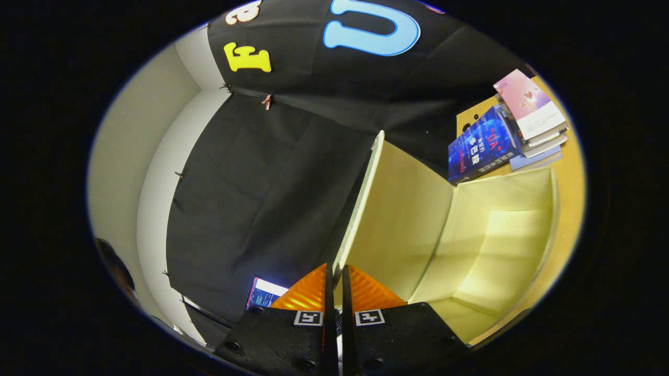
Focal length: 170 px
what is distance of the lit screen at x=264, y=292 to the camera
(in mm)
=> 646mm.
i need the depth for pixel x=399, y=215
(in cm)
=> 19.5cm.
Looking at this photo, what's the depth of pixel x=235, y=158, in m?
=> 0.910m.
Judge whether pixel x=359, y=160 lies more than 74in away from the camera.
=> No.
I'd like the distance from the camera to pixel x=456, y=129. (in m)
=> 0.686m.
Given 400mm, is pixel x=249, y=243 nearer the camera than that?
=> No.
